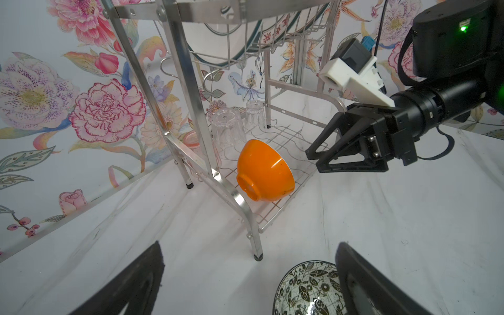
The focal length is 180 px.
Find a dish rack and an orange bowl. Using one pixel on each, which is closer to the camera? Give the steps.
Dish rack: pixel (228, 12), depth ≈ 11.3 cm
Orange bowl: pixel (264, 177), depth ≈ 27.7 cm
Comparison: 11.3 < 27.7
Answer: dish rack
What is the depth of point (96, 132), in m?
0.418
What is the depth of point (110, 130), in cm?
43.6
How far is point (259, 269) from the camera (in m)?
0.296
